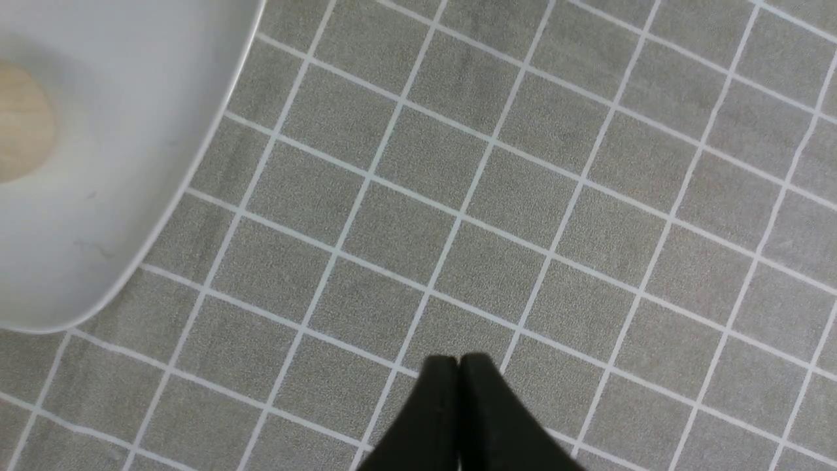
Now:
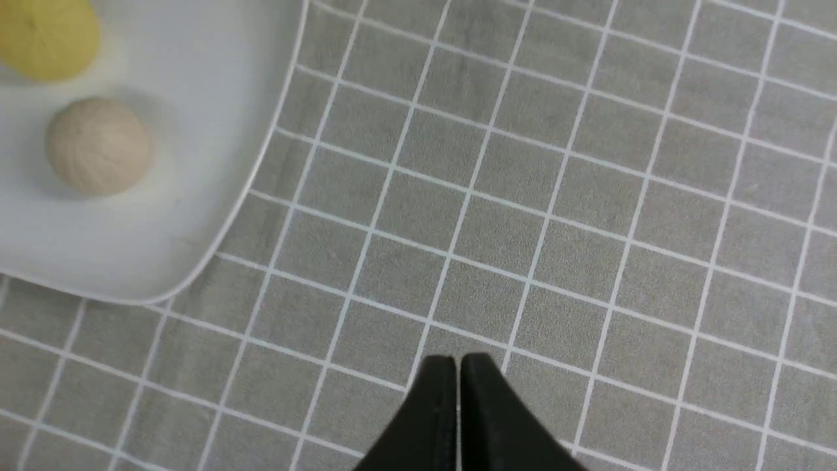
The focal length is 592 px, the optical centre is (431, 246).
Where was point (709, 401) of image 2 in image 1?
out of view
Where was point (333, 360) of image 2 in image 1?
[276, 403]
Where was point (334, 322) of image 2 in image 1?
[282, 360]
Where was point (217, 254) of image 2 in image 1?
[139, 266]
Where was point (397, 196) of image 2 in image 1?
[371, 213]
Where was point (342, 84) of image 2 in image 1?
[314, 63]
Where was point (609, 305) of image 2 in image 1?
[607, 365]
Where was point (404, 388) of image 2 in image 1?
[360, 445]
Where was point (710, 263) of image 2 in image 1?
[726, 327]
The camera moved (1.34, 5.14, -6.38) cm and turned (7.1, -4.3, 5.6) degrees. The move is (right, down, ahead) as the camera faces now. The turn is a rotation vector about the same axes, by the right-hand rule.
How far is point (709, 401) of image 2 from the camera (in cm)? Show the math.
Same point in image 1: out of view, so can't triangulate
Depth by eye ≈ 33.2 cm
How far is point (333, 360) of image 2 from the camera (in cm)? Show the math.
Same point in image 1: (276, 403)
Lens distortion: small
With the camera's turn undone = (276, 403) rotated by (-7.1, 4.3, -5.6) degrees = (337, 494)
Shift in y = 494 − 360 = 134 px
Pixels from centre = 494 − 246 = 248 px
Depth = (focal length × move down − pixels from centre × move ahead) ÷ shift = (592 × 5.14 − 248 × (-6.38)) ÷ 134 = (3042.88 − (-1582.24)) ÷ 134 = 4625.12 ÷ 134 = 34.5 cm
